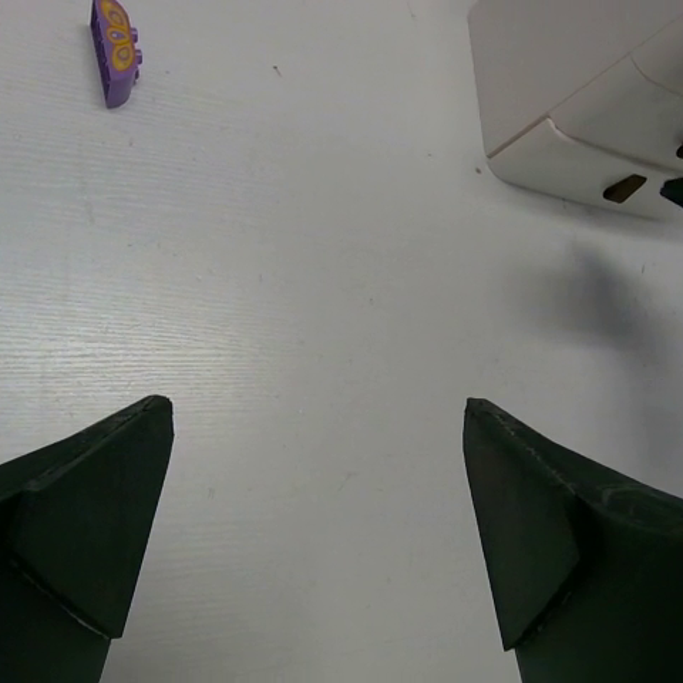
Where should a robot be, right or left of the purple lego at (120,57), to pull it away from the side edge of the picture it's nearest? -> right
Would you be wrong to say the purple lego at (120,57) is in neither the centre nor the left of the picture? -> yes
